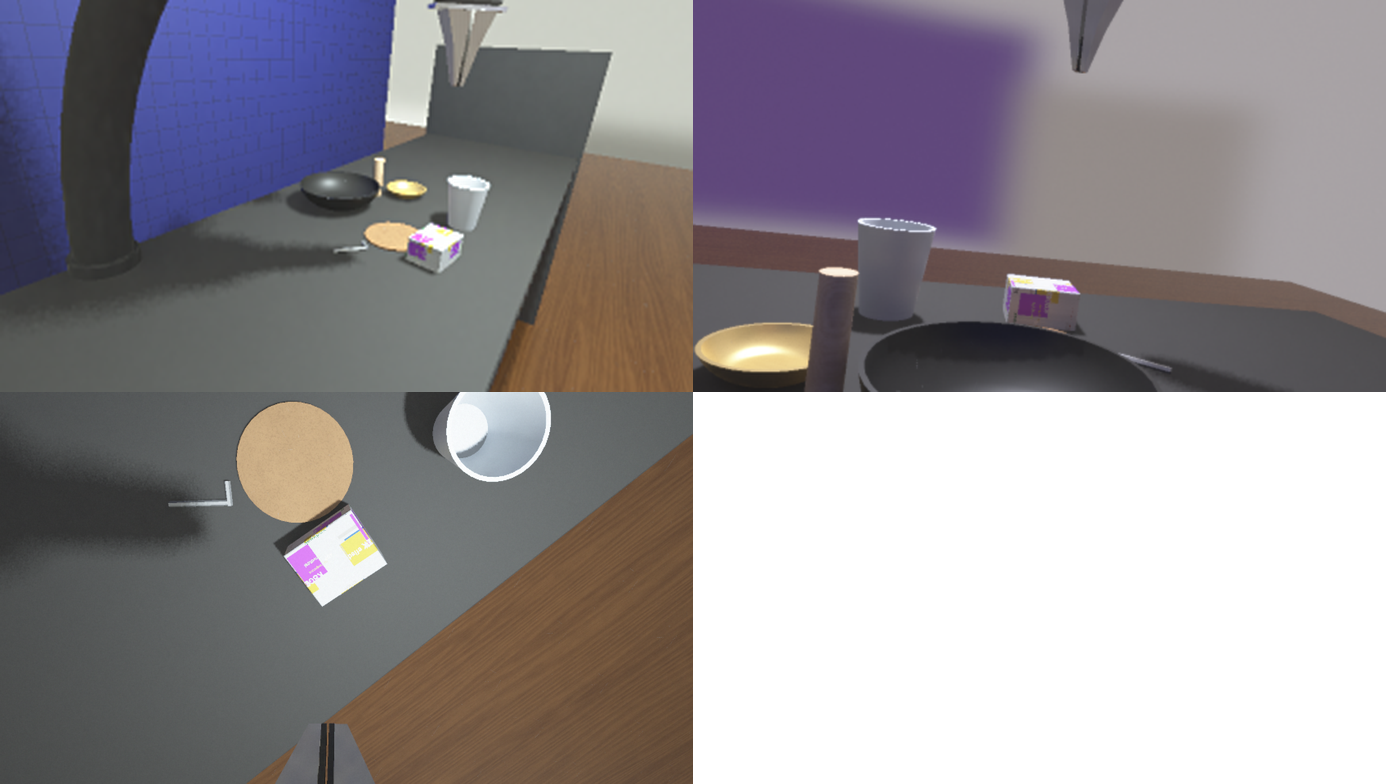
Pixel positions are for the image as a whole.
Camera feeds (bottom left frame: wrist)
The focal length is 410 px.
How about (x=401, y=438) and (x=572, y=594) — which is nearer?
(x=401, y=438)

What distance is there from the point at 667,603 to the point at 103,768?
138.6 cm

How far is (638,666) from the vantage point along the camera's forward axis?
4.050 ft

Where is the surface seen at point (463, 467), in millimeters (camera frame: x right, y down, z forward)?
(82, -85, 290)

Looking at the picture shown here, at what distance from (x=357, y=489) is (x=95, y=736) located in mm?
386

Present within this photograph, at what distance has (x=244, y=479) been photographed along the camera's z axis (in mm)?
365

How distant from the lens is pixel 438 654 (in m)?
1.195

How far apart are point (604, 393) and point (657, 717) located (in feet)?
4.382

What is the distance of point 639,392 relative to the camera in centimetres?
35.8

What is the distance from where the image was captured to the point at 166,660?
1.389 feet

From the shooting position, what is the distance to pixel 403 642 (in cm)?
42.7

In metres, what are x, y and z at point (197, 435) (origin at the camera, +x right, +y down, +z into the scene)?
(-0.128, -0.130, 0.356)

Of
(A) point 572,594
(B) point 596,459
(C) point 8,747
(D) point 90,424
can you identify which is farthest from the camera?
(A) point 572,594

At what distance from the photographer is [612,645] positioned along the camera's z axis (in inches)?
47.57

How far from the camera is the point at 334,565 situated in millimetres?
357

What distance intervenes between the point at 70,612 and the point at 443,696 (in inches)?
41.52

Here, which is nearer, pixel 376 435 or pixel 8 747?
pixel 376 435
